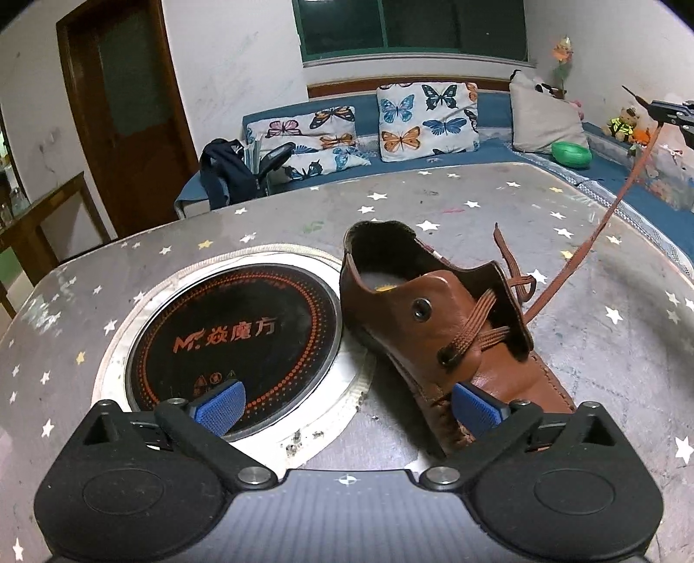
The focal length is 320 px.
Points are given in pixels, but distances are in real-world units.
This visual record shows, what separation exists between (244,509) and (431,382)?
12.7 cm

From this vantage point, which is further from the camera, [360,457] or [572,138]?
[572,138]

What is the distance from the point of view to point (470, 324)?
0.485 ft

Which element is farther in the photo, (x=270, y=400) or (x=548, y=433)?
(x=270, y=400)

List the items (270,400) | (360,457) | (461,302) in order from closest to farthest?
(461,302) → (360,457) → (270,400)

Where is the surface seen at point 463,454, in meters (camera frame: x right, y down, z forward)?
(0.028, 0.035, 0.067)

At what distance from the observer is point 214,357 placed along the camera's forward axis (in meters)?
0.27

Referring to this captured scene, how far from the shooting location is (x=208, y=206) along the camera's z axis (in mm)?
1166

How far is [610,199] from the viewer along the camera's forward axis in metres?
1.08

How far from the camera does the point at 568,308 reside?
0.835 ft

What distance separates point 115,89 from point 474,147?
2479 mm

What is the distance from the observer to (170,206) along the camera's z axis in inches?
82.82

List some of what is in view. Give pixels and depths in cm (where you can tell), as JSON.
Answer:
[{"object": "blue sofa", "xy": [499, 150], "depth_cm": 158.0}, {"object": "lace", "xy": [607, 217]}, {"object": "brown wooden door", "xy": [126, 113], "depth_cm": 159.9}, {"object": "shoe", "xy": [438, 329], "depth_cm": 15.3}, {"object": "star-patterned table", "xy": [477, 204], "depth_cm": 42.6}, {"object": "round cooktop", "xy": [234, 338], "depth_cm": 28.9}]

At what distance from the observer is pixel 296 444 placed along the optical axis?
20.2 centimetres

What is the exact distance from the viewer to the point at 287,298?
32.2 centimetres

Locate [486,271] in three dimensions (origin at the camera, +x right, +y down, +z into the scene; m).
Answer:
(0.079, -0.019, 0.170)

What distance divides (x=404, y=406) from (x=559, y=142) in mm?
2003

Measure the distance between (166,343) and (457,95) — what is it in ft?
6.19
